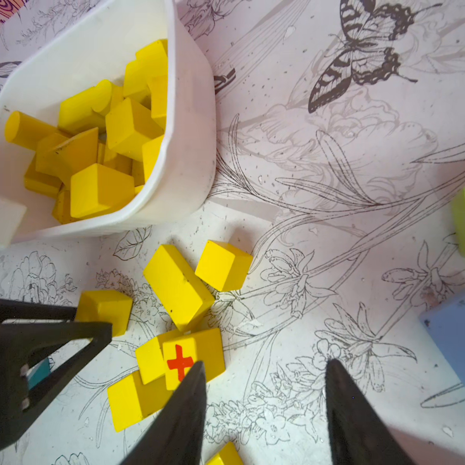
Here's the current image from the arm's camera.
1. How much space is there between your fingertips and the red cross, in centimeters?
9.9 cm
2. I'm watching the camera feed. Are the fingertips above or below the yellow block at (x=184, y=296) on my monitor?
Below
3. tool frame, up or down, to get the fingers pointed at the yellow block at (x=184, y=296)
Down
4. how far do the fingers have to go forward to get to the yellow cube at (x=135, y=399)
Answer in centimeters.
5.0 cm
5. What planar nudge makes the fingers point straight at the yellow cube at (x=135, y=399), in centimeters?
Left 9.0 cm and down 9.3 cm
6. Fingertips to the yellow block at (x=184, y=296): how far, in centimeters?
11.6 cm
